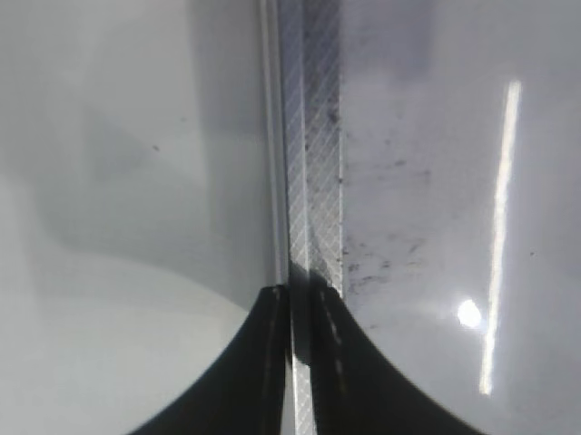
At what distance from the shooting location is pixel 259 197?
0.111 m

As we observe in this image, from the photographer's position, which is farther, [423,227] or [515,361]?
[515,361]

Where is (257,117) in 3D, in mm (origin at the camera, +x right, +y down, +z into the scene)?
(-8, -20, 104)

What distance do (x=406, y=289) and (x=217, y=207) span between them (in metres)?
0.058

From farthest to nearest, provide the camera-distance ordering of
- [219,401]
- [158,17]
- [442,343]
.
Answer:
[442,343] → [158,17] → [219,401]

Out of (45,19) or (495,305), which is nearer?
(45,19)

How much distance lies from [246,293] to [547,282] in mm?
94

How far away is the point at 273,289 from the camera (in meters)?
0.115

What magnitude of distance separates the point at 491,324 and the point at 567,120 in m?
0.064

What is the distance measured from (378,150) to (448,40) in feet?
0.099

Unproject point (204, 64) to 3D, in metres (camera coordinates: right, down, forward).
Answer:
(-0.019, -0.030, 0.098)

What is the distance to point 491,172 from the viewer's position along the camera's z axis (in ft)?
0.397

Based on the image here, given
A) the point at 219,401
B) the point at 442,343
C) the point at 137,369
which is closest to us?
the point at 219,401

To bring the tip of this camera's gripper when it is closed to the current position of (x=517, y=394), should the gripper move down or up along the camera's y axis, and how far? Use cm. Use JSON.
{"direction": "down", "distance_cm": 3.0}

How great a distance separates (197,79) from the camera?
3.88 inches

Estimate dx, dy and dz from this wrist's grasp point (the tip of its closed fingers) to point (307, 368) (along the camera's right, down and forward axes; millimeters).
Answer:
(2, 10, 3)

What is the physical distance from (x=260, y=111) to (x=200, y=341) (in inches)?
2.44

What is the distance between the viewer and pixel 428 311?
13.0cm

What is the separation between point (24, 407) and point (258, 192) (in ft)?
0.254

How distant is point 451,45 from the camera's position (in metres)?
0.107

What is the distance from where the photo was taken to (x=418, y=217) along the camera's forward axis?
11.9cm

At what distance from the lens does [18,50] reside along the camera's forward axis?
88 millimetres

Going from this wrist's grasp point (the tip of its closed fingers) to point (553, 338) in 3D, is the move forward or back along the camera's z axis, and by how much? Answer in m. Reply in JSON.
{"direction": "forward", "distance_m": 0.029}

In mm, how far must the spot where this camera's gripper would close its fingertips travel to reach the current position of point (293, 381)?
15

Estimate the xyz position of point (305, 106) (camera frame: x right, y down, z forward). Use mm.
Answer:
(3, -21, 100)

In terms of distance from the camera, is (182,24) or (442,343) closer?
(182,24)

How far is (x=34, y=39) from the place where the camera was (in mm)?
88
